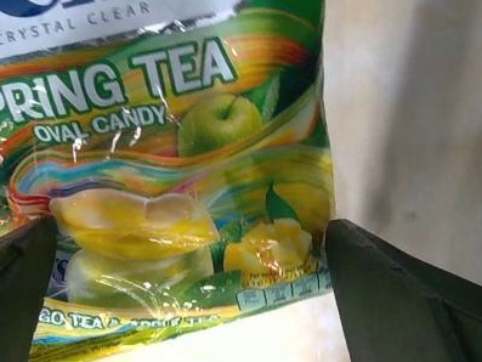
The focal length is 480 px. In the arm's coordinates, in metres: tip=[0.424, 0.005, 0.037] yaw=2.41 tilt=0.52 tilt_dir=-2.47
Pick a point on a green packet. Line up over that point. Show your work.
Green packet: pixel (106, 103)
Where the gripper would land: (190, 220)
Error right in the picture ≈ -0.023 m
Error up in the picture ≈ 0.041 m
Picture right, in the arm's axes = (cos(yaw), sin(yaw)) = (cos(2.41), sin(2.41)) = (-0.744, 0.668)
Picture up, in the arm's axes = (-sin(yaw), cos(yaw)) = (-0.668, -0.744)
Move = error right × picture right + error up × picture up = -0.023 × (-0.744, 0.668) + 0.041 × (-0.668, -0.744) = (-0.010, -0.046) m
New position = tip + move = (0.424, 0.005) + (-0.010, -0.046) = (0.414, -0.041) m
Length of the move = √((-0.010)² + (-0.046)²) = 0.047 m
Lined up before the move (within 0.02 m)? 0.047 ≥ 0.02, so no
